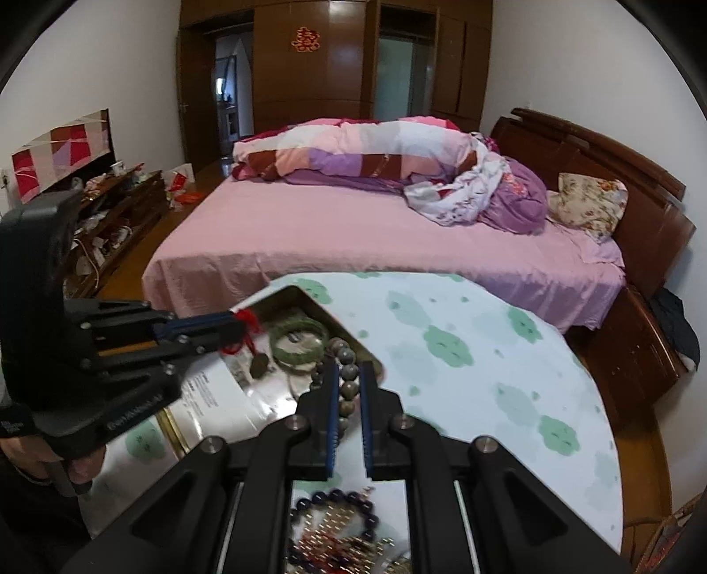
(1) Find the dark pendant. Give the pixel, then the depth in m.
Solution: column 259, row 364, 0.268 meters
